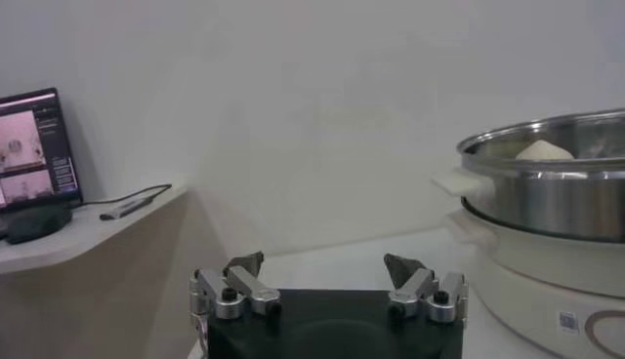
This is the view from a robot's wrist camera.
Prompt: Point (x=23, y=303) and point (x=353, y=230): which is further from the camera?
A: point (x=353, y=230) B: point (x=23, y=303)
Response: B

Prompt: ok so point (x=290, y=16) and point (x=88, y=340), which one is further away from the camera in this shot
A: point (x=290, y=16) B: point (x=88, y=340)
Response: B

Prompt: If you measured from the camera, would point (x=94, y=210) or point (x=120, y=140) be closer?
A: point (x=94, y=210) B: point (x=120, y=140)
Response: A

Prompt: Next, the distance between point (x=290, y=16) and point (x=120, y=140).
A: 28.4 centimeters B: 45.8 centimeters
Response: B

